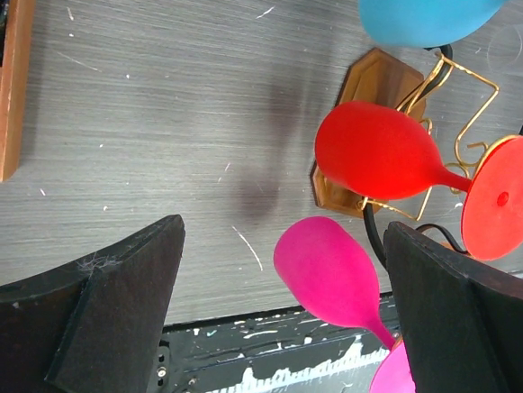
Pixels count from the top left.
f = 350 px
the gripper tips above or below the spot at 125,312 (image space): above
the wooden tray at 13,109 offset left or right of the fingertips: 22 cm to the left
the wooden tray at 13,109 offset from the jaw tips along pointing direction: 14 cm
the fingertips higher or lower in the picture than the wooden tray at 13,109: lower
